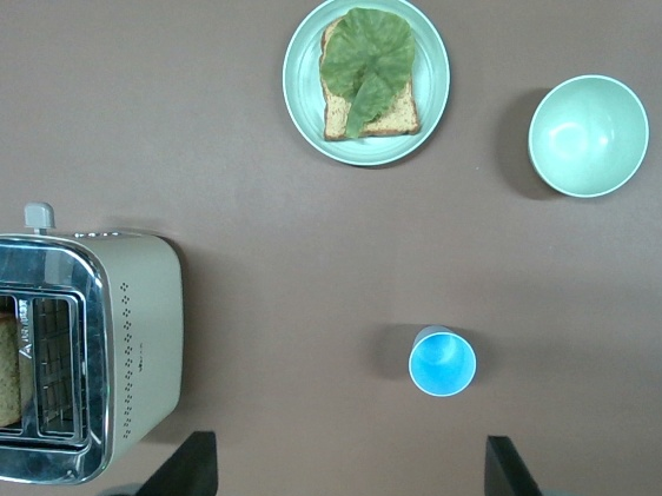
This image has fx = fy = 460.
(1) After releasing the toaster, which way in the camera image should the wrist move to get to the white-patched blue cup, left or right?
Solution: right
(2) To make the toaster bump the white-patched blue cup by a sideways shove, should the shove go leftward or rightward, as the camera sees it?
Solution: rightward
